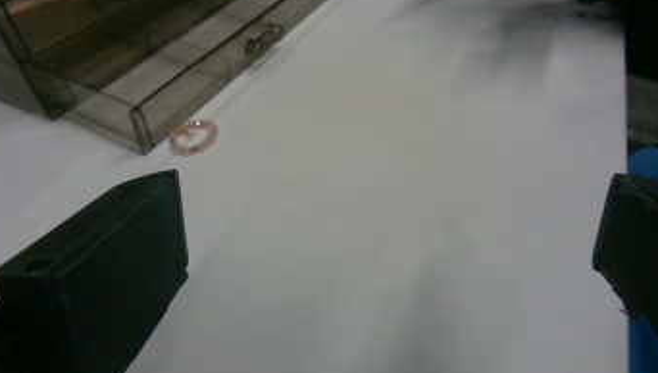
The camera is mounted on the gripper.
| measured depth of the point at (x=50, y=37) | 22.9 cm. |
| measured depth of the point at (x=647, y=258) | 7.0 cm. |
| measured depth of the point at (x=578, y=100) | 28.4 cm. |
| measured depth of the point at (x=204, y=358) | 16.4 cm. |
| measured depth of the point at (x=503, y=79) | 29.6 cm. |
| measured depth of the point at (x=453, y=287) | 18.7 cm. |
